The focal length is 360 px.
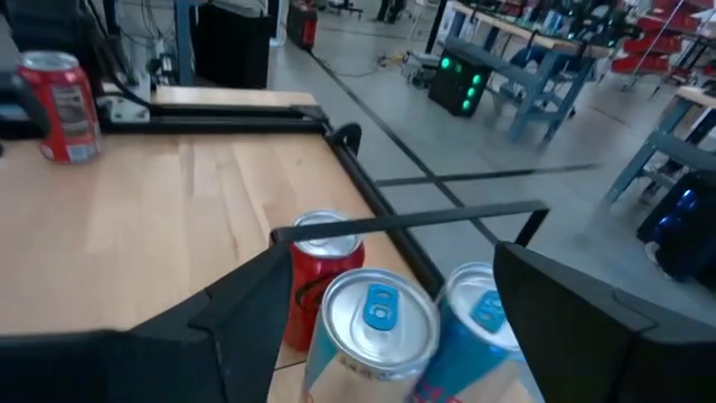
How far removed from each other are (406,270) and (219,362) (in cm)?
37.9

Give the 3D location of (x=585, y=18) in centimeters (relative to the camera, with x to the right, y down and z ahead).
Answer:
(185.1, -147.2, 288.3)

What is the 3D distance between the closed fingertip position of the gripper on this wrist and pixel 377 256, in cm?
33.0

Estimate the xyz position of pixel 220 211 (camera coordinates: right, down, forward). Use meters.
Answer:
(-0.165, 0.012, 0.442)

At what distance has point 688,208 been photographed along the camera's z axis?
1996 mm

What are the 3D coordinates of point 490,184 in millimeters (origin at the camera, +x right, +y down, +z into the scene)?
(914, -118, 2446)

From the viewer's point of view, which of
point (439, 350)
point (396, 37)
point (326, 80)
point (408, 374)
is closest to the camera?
point (408, 374)

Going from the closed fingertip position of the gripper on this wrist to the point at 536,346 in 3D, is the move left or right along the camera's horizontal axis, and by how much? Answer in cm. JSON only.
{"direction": "right", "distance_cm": 3.3}

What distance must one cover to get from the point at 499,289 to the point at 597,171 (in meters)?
3.526

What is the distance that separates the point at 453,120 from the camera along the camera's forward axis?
3304 millimetres

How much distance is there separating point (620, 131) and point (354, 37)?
133.50 inches

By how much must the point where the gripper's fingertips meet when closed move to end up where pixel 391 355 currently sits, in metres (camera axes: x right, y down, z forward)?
(0.003, 0.042, 0.033)

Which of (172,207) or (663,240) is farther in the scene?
(663,240)

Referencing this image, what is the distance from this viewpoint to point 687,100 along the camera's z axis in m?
2.215

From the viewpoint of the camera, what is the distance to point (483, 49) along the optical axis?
3.395m

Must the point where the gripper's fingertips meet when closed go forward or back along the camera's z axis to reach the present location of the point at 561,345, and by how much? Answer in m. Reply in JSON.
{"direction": "back", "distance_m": 0.032}

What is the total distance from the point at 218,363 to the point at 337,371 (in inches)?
3.65

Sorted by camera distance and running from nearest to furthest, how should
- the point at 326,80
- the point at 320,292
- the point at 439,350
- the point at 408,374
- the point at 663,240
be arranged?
the point at 408,374 < the point at 439,350 < the point at 320,292 < the point at 663,240 < the point at 326,80

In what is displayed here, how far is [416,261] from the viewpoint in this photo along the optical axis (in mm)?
428

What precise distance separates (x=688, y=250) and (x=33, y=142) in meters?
2.682

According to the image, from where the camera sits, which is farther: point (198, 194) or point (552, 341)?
point (198, 194)

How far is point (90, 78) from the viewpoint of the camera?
481 millimetres

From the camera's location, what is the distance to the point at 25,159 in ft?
1.451

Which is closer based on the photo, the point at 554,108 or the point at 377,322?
the point at 377,322

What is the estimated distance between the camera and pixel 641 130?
4.132m

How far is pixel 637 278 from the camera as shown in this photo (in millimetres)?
1914

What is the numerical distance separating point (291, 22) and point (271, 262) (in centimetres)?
445.9
